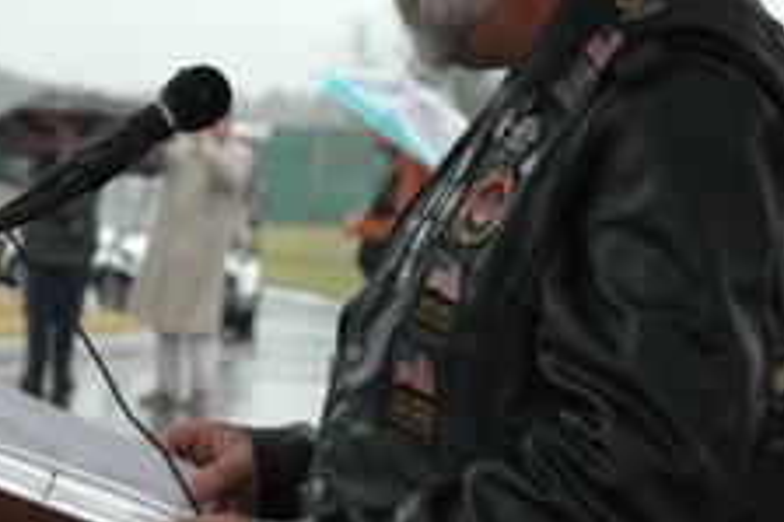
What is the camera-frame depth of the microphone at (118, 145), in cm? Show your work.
Edge pixels: (10, 223), (225, 76)
True size parallel to the image plane ≈ 27.8 cm
Size in the image = √((225 − 10)² + (223 − 76)²) = 260 px
Focal length ≈ 2260 px
Distance = focal length × true size ÷ size in the image = 2260 × 27.8 ÷ 260 = 241.6 cm
